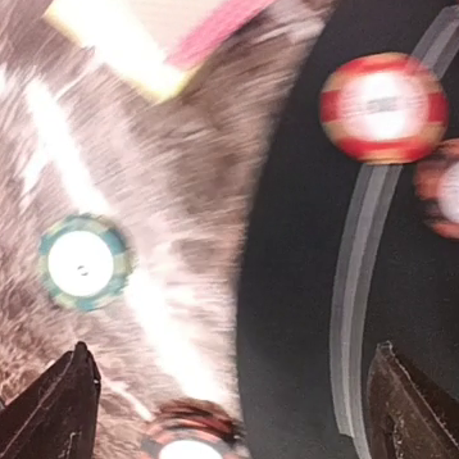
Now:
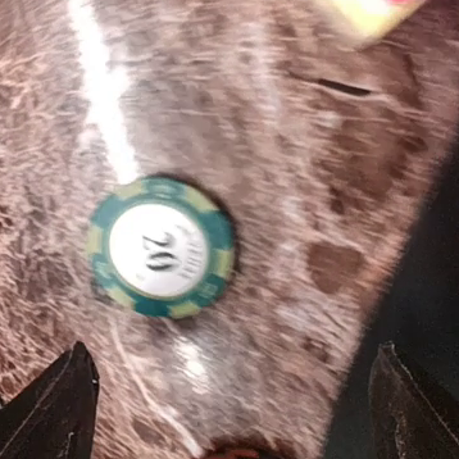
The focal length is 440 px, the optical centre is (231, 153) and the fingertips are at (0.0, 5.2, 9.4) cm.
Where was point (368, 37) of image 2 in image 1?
[171, 98]
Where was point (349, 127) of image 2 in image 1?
[186, 158]
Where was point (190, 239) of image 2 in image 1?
[97, 252]
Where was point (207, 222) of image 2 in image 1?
[105, 240]
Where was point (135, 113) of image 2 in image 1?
[51, 179]
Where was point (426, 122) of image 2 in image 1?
[240, 141]
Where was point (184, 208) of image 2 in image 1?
[89, 233]
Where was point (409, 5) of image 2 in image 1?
[192, 69]
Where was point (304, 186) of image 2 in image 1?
[163, 204]
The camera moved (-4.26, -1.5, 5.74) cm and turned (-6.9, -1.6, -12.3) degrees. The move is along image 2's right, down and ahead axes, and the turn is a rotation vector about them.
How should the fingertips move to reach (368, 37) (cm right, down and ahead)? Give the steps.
In image 1: (171, 98)
Lens distortion: noticeable, but triangulation still works here
With the camera's turn undone = (171, 98) rotated by (6.9, 1.6, 12.3) degrees = (201, 33)
Shift in x = 201 − 368 = -167 px
Pixels from centre = 201 − 231 = -30 px
Depth = (focal length × move right − pixels from centre × move ahead) ÷ shift = (440 × (-4.26) − (-30) × 5.74) ÷ (-167) = (-1874.4 − (-172.2)) ÷ (-167) = -1702.2 ÷ (-167) = 10.2 cm
Right of the camera ≈ 3.4 cm
Down from the camera ≈ -2.8 cm
From the fingertips = (right, down, depth) − fingertips = (3.4, -2.8, 10.2) − (0.0, 5.2, 9.4) = (3.4, -8.0, 0.8) cm
Would the fingertips close on that exact spot? no
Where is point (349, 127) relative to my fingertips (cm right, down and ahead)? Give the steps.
In image 1: (186, 158)
Lens distortion: small
With the camera's turn undone = (186, 158) rotated by (6.9, 1.6, 12.3) degrees = (204, 97)
Shift in x = 204 − 349 = -145 px
Pixels from centre = 204 − 231 = -27 px
Depth = (focal length × move right − pixels from centre × move ahead) ÷ shift = (440 × (-4.26) − (-27) × 5.74) ÷ (-145) = (-1874.4 − (-154.98)) ÷ (-145) = -1719.42 ÷ (-145) = 11.9 cm
Right of the camera = (x − centre x) × depth ÷ focal length = (349 − 231) × 11.9 ÷ 440 = 3.2 cm
Down from the camera = (y − centre y) × depth ÷ focal length = (127 − 153) × 11.9 ÷ 440 = -0.7 cm
From the fingertips = (right, down, depth) − fingertips = (3.2, -0.7, 11.9) − (0.0, 5.2, 9.4) = (3.2, -5.9, 2.5) cm
Would the fingertips close on that exact spot? no
